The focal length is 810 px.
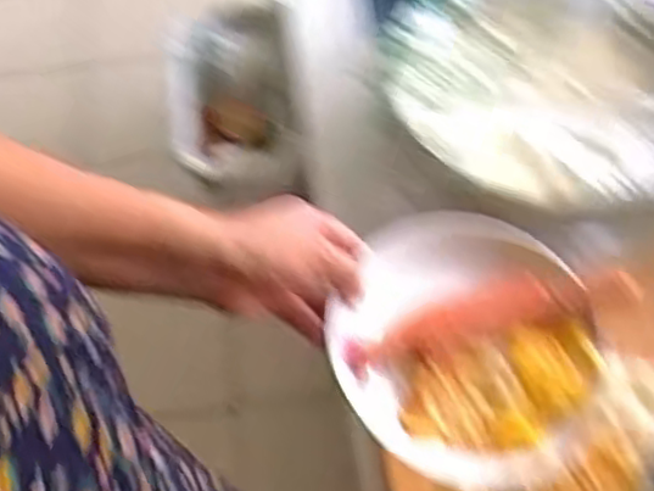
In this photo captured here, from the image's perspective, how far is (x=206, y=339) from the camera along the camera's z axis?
4.160 ft

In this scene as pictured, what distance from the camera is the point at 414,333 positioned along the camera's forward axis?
534 millimetres

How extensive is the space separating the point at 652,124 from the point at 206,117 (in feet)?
1.68

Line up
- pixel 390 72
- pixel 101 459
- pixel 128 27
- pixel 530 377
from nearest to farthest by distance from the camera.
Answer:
pixel 101 459 < pixel 530 377 < pixel 390 72 < pixel 128 27

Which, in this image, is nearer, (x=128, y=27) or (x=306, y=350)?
(x=306, y=350)

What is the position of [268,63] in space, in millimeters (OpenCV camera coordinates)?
(-66, -204, 913)

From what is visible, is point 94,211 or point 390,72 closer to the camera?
point 94,211

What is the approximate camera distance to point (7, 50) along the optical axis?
1664 millimetres

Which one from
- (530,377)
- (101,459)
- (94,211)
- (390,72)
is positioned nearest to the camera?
(101,459)

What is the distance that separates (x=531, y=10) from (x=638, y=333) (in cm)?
30.6

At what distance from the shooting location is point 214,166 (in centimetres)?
86.1

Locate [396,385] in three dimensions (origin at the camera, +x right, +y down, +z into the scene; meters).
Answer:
(0.044, 0.090, 0.520)

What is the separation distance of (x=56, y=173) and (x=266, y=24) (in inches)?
20.42

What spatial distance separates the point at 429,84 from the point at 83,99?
1142 mm

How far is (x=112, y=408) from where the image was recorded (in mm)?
310

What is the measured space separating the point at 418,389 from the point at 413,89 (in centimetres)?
28.4

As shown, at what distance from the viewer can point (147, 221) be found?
47.0cm

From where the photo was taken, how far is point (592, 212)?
640 millimetres

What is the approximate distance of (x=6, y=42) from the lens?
5.437 ft

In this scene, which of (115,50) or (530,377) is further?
(115,50)

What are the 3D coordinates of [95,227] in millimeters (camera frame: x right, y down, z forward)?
(-136, -11, 474)

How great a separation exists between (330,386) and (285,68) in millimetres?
523

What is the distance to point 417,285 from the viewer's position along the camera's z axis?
21.74 inches
